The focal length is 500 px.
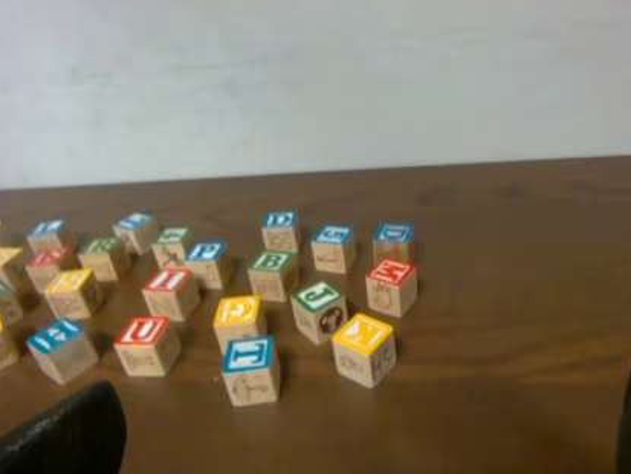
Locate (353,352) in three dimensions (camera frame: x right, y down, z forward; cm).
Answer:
(2.5, 7.3, 31.3)

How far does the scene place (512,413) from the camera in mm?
284

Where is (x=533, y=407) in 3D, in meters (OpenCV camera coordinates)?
(0.131, 0.102, 0.286)

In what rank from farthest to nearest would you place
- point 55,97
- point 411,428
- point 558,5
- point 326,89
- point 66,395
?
point 55,97 → point 326,89 → point 558,5 → point 66,395 → point 411,428

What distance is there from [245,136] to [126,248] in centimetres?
20.5

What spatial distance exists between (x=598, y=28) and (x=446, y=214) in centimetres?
25.8

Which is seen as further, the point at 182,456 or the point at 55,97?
the point at 55,97

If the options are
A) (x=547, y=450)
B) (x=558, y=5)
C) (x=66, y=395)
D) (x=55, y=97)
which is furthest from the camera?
(x=55, y=97)

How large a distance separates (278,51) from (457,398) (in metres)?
0.432

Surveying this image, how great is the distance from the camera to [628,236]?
419 millimetres

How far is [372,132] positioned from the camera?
1.969ft

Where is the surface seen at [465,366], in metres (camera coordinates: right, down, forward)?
(0.100, 0.086, 0.322)

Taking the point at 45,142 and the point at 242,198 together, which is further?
the point at 45,142

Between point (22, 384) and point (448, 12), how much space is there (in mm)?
514

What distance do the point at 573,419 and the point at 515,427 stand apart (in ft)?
0.113

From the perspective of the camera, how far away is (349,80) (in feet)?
1.881

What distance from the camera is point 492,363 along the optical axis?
32.0 centimetres

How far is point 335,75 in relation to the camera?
57.3 centimetres

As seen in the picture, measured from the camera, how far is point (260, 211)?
0.562 m

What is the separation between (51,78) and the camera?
638 millimetres

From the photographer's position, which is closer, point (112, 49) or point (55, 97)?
point (112, 49)

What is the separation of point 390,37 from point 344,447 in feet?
1.416

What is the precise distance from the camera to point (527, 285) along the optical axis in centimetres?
38.3
